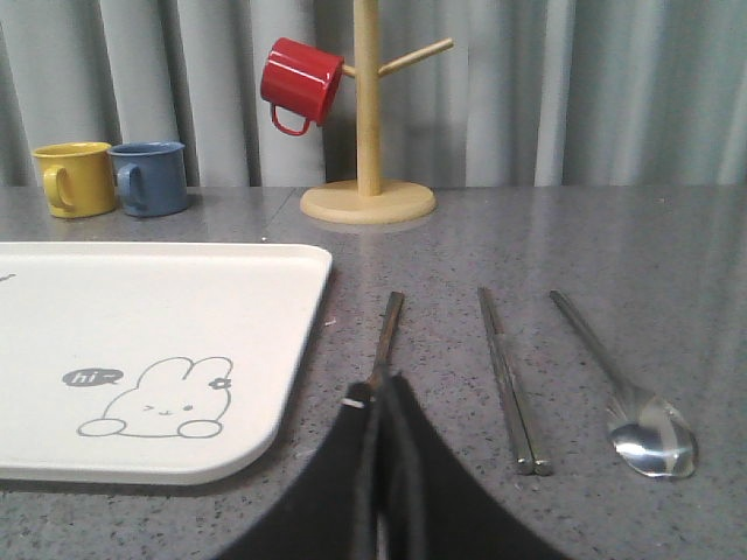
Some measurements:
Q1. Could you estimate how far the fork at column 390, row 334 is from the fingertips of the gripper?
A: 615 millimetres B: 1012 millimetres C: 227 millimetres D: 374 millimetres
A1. C

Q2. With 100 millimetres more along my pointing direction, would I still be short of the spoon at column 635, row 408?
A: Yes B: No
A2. A

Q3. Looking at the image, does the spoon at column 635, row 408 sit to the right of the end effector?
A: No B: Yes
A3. B

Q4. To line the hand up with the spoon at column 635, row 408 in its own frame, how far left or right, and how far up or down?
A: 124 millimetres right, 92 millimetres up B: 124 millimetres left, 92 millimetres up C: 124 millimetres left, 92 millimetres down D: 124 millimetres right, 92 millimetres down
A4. D

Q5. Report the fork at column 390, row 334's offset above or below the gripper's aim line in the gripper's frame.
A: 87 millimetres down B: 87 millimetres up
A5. A

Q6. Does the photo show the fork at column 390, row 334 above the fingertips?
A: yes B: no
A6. A

